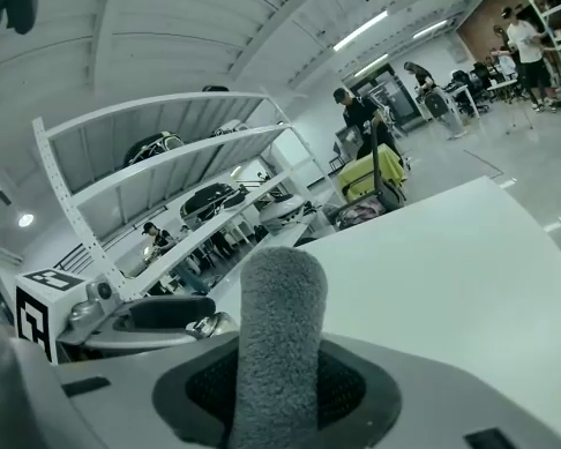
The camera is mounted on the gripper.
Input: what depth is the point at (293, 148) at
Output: 5204mm
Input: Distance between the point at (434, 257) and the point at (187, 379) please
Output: 304mm
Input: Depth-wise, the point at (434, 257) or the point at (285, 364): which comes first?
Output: the point at (285, 364)
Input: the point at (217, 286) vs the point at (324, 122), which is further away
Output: the point at (324, 122)
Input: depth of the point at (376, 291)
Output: 230mm
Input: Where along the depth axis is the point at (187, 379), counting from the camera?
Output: 47mm
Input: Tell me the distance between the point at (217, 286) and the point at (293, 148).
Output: 4969mm
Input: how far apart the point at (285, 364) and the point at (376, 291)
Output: 229mm
